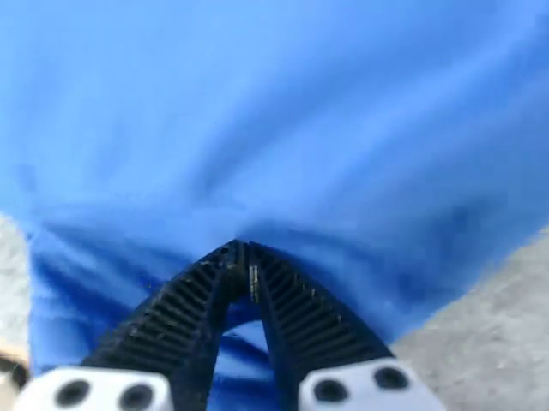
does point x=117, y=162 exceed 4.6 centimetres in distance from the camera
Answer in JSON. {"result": true}
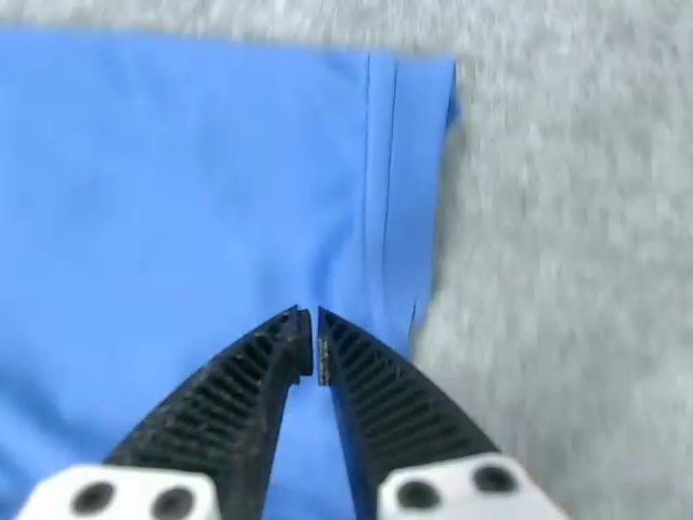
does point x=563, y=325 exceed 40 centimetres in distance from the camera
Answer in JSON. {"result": false}
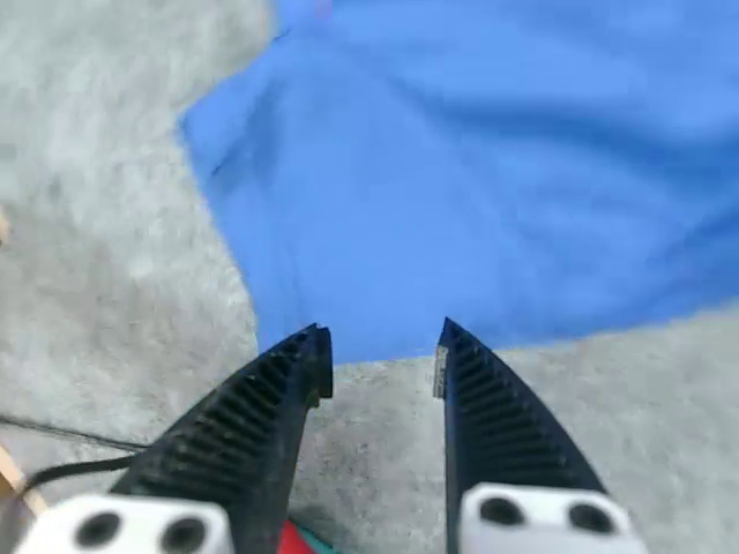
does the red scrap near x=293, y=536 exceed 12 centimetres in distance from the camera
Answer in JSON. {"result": true}
